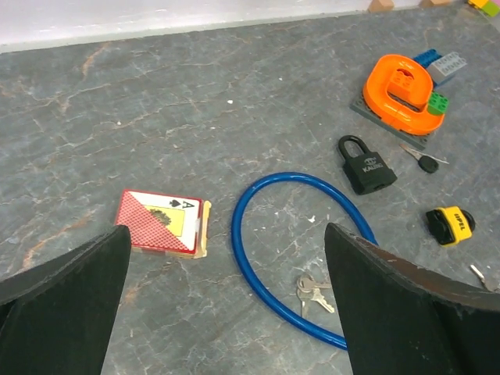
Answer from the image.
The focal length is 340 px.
If you sort the yellow-and-black padlock at x=451, y=224 and the black padlock at x=370, y=176 by x ascending, which is at index 0, the black padlock at x=370, y=176 or the yellow-and-black padlock at x=451, y=224?
1. the black padlock
2. the yellow-and-black padlock
Answer:
1
If a sheet were pulled sideways across the picture so it covered the small key at x=488, y=280 before the black padlock at x=370, y=176, which side would it come from, right or left?
1. left
2. right
Answer:
2
Does dragging the yellow-and-black padlock at x=451, y=224 leftward take it away from the middle of the image?
1. yes
2. no
Answer:
2
